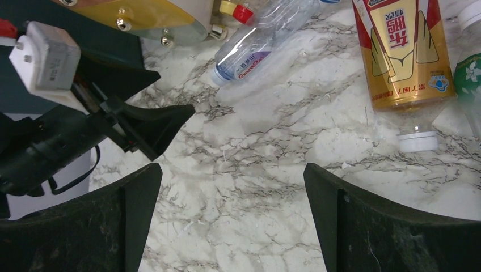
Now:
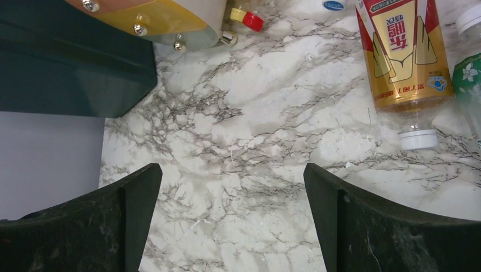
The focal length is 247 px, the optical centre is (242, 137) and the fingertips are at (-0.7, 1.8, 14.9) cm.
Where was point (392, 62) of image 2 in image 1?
[391, 60]
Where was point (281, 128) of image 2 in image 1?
[275, 127]
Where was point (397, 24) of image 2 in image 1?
[397, 20]
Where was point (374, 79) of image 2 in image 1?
[372, 78]
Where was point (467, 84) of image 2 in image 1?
[471, 85]
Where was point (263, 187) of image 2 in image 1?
[257, 188]
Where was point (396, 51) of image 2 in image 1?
[396, 48]
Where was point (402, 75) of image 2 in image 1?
[402, 75]
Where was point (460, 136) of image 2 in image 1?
[460, 137]
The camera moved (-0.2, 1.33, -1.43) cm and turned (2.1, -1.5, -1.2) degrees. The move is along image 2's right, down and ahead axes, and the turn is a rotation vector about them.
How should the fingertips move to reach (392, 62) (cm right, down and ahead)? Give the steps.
In image 1: (391, 60)
Lens distortion: small
With the camera's turn undone = (391, 60) rotated by (-2.1, 1.5, 1.2) degrees = (400, 72)
Shift in y = 72 - 62 = 10 px
Pixels from centre = 72 - 137 = -65 px
Depth = (focal length * move down - pixels from centre * move ahead) / shift = (247 * 1.33 - (-65) * (-1.43)) / 10 = (328.51 - 92.95) / 10 = 235.56 / 10 = 23.6 cm
Right of the camera ~ 14.5 cm
Down from the camera ~ -7.3 cm
Offset = (right, down, depth) - fingertips = (14.5, -7.3, 23.6) - (-0.7, 1.8, 14.9) = (15.2, -9.1, 8.7) cm
Between the fingers? no
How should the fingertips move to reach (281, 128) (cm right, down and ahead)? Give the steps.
In image 1: (275, 127)
Lens distortion: small
With the camera's turn undone = (275, 127) rotated by (-2.1, 1.5, 1.2) degrees = (282, 137)
Shift in y = 137 - 128 = 9 px, too small to triangulate
Depth ~ 37.2 cm
Right of the camera = (x - centre x) * depth / focal length = (281 - 242) * 37.2 / 247 = 5.9 cm
Down from the camera = (y - centre y) * depth / focal length = (128 - 137) * 37.2 / 247 = -1.4 cm
Offset = (right, down, depth) - fingertips = (5.9, -1.4, 37.2) - (-0.7, 1.8, 14.9) = (6.6, -3.2, 22.3) cm
Between the fingers? no
